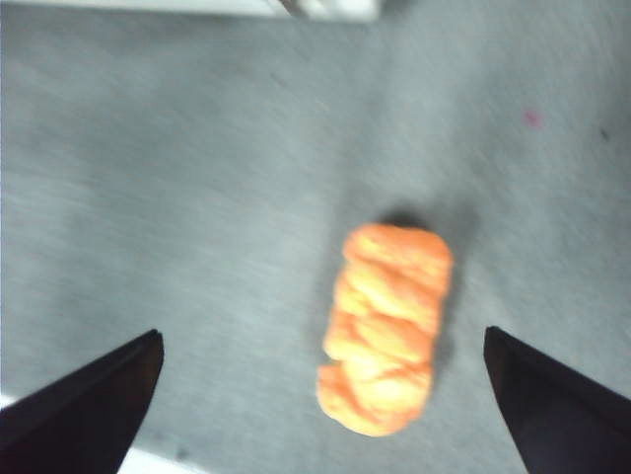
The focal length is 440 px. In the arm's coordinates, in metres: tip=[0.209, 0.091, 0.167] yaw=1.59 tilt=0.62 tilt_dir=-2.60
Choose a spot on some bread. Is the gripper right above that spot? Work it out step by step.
Bread: pixel (386, 326)
Going straight down, the gripper lands at: (393, 327)
Offset right in the image ~ -0.004 m
Offset up in the image ~ 0.000 m
Image right, in the arm's axes = (cos(yaw), sin(yaw)) = (cos(1.59), sin(1.59)) = (-0.019, 1.000)
Image up, in the arm's axes = (-sin(yaw), cos(yaw)) = (-1.000, -0.019)
Move = offset right * image right + offset up * image up = -0.004 * (-0.019, 1.000) + 0.000 * (-1.000, -0.019) = (0.000, -0.004) m
Target = tip + move = (0.209, 0.091) + (0.000, -0.004) = (0.209, 0.087) m
Length of the move = sqrt(0.000**2 + (-0.004)**2) = 0.004 m
Lined up (within 0.02 m)? 0.004 < 0.02, so yes
